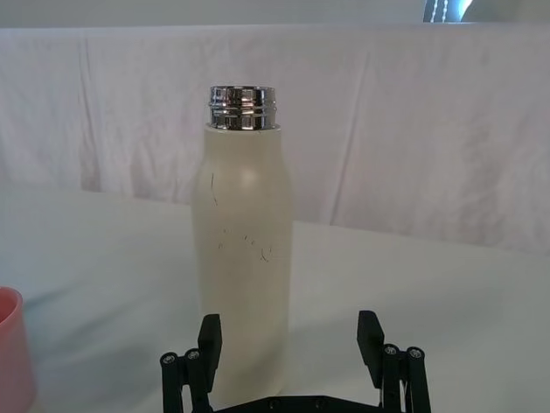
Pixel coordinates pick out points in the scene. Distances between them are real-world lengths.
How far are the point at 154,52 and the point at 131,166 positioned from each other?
23.6cm

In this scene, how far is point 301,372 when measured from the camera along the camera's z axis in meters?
0.287

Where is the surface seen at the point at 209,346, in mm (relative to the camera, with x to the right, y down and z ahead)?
(-30, 63, 154)

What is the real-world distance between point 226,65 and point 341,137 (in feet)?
0.767

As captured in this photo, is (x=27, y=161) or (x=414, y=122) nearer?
(x=414, y=122)

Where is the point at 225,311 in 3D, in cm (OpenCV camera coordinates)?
(-3.2, 6.8, 21.9)

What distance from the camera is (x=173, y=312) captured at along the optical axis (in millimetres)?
356

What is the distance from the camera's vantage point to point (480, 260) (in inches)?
18.67

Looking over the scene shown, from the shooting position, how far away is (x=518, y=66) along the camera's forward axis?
479 mm

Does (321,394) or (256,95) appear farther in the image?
(321,394)

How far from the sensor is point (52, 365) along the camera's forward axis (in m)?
0.289

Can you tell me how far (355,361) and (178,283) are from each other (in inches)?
8.66

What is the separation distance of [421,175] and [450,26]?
21.8cm

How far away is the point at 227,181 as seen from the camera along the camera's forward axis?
0.195 metres

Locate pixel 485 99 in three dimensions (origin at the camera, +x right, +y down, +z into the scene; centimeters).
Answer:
(30.9, -15.7, 50.2)

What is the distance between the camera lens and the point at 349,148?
57.5 centimetres

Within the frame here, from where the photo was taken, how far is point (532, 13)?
0.645 m

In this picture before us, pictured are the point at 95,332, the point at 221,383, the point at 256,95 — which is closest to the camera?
the point at 256,95

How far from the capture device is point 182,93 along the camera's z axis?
639 millimetres

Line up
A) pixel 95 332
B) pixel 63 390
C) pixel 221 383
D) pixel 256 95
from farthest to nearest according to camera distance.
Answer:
pixel 95 332
pixel 63 390
pixel 221 383
pixel 256 95

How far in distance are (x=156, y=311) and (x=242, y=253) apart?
0.662ft

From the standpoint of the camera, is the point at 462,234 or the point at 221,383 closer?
the point at 221,383

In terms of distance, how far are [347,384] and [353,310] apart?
0.329 feet
